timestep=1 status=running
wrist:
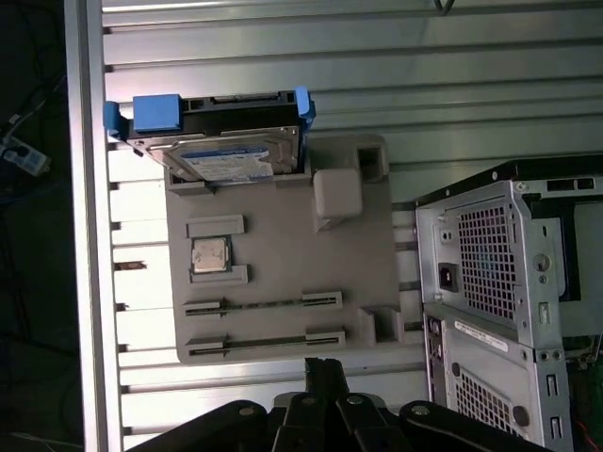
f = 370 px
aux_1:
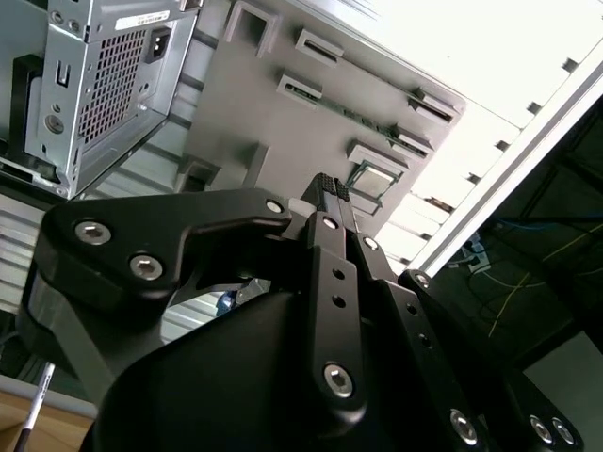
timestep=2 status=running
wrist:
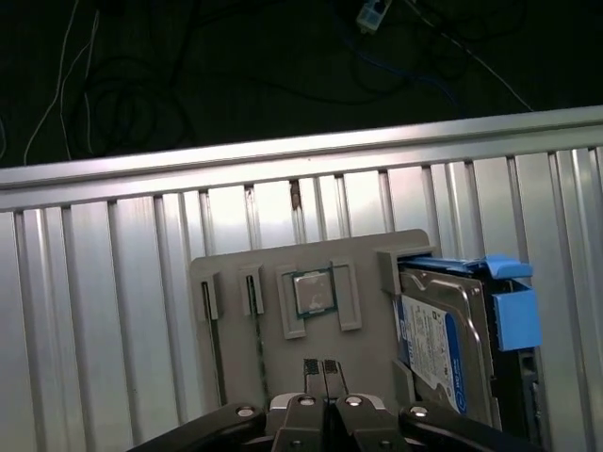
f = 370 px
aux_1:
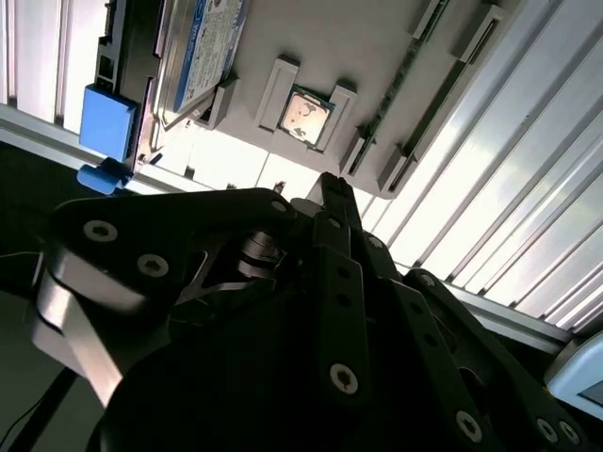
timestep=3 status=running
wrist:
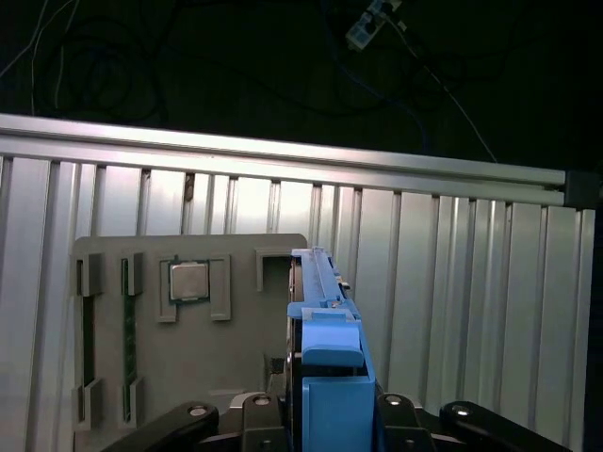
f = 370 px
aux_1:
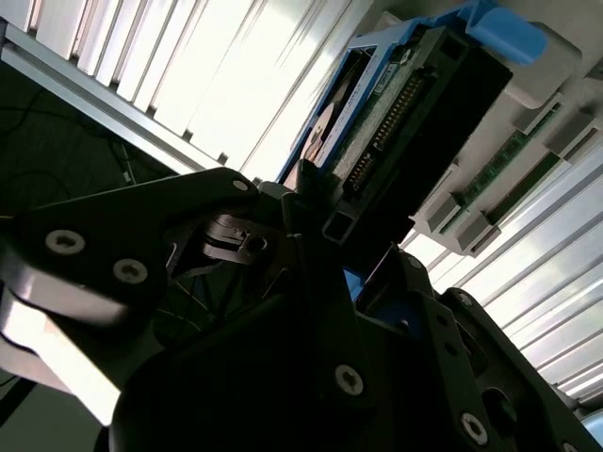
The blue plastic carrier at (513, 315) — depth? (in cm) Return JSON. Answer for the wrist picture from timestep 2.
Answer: {"result_cm": 17.1}
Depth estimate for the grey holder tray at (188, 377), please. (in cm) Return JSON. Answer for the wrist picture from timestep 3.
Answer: {"result_cm": 33.4}
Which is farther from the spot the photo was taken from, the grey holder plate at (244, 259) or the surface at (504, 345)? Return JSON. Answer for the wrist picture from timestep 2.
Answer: {"result": "grey holder plate at (244, 259)"}
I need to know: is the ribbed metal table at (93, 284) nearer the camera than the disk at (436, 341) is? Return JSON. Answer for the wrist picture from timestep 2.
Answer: {"result": false}
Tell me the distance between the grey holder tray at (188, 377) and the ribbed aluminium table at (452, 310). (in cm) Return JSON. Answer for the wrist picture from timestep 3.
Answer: {"result_cm": 26.2}
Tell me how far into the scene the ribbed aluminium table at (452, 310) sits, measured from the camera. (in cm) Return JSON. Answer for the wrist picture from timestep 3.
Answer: {"result_cm": 37.1}
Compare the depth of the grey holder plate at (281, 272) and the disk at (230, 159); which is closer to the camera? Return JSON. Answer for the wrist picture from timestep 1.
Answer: {"result": "disk"}
